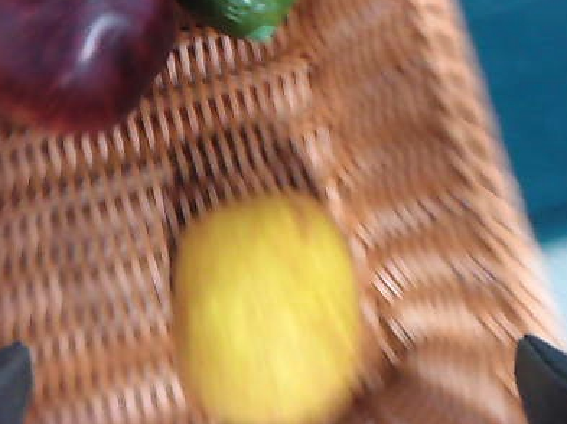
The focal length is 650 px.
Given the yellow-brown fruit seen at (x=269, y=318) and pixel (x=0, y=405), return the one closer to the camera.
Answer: That's pixel (x=0, y=405).
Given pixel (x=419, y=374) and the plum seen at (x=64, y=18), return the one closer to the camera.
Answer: That's the plum seen at (x=64, y=18).
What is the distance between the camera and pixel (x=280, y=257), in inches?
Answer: Depth: 7.1 inches.
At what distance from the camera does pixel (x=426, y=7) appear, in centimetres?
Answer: That's 18.4 centimetres.
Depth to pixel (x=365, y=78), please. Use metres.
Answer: I'd estimate 0.208 metres.
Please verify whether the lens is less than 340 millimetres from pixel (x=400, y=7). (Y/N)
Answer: Y
